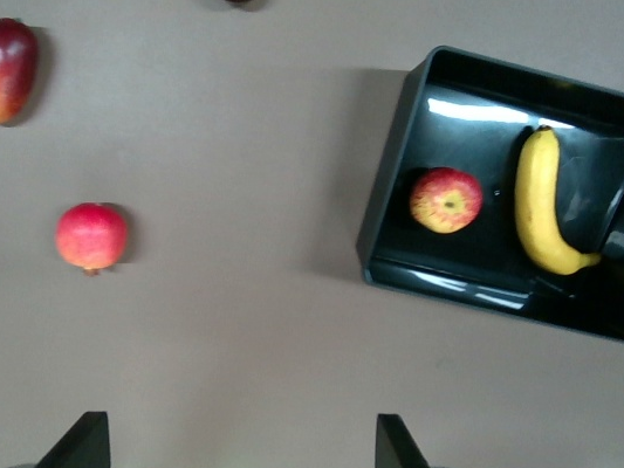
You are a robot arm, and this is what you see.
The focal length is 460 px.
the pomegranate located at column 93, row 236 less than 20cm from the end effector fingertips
No.
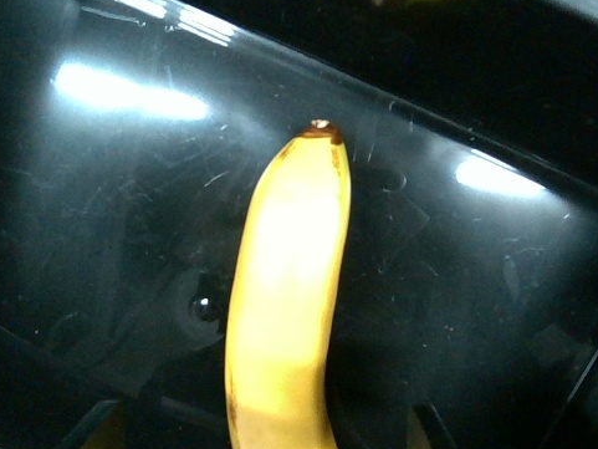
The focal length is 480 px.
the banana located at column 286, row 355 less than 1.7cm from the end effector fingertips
No.
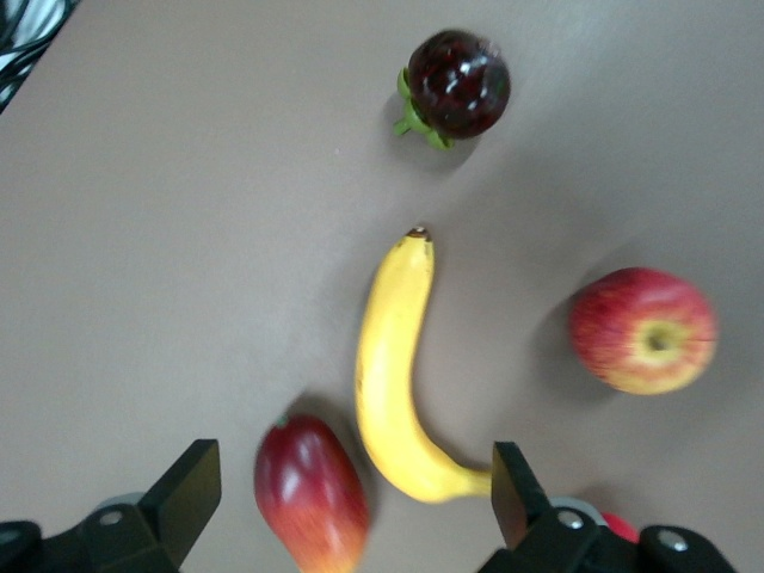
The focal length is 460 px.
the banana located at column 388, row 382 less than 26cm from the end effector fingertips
Yes.
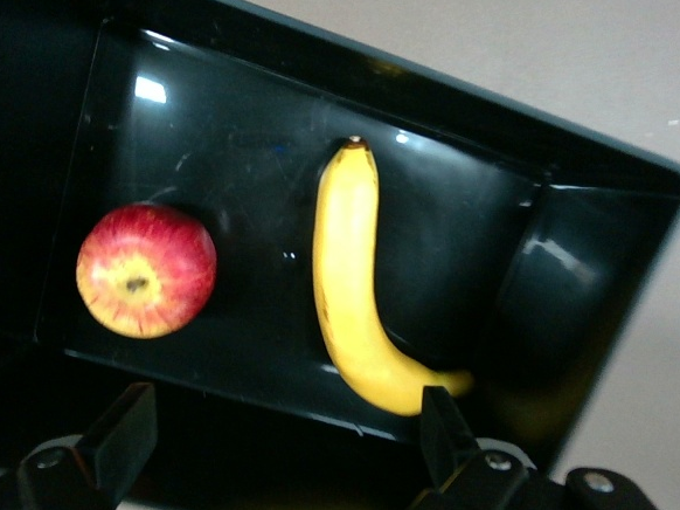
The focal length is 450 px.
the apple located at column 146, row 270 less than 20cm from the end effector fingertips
Yes.
